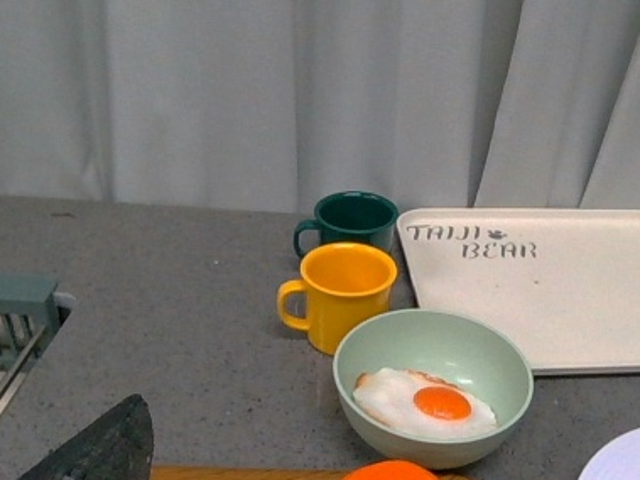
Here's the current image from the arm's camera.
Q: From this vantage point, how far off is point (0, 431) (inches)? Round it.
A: 19 in
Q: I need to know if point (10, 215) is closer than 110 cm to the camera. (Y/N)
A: Y
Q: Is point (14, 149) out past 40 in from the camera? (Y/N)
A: N
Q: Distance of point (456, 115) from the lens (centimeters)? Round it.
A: 70 cm
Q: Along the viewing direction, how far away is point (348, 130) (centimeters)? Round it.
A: 73 cm
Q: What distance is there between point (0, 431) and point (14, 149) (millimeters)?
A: 386 mm
